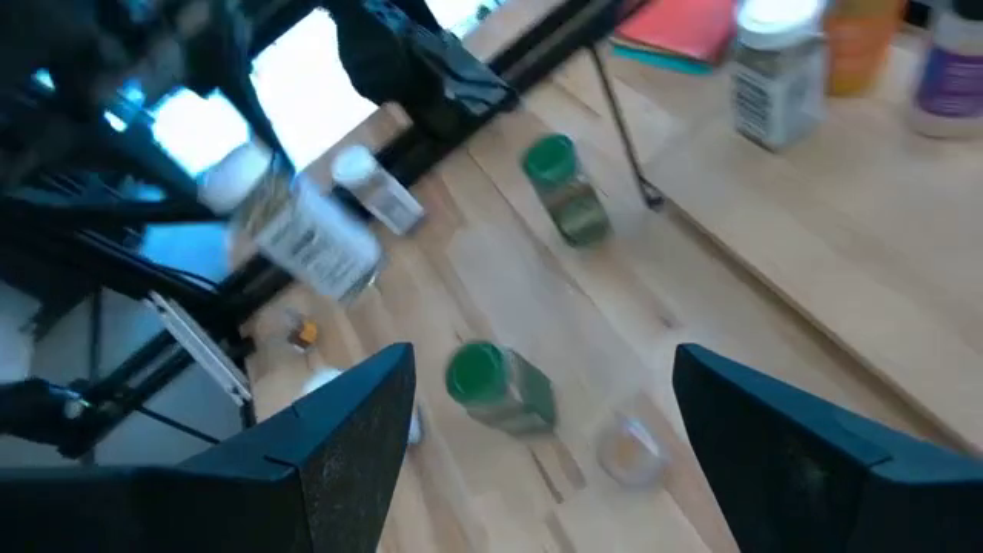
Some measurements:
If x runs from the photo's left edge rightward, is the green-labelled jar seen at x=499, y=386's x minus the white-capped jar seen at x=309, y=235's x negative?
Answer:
no
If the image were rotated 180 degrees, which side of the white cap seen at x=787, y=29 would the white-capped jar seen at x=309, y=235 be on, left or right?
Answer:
right
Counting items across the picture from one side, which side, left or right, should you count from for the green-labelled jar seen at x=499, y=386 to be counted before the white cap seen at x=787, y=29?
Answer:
left
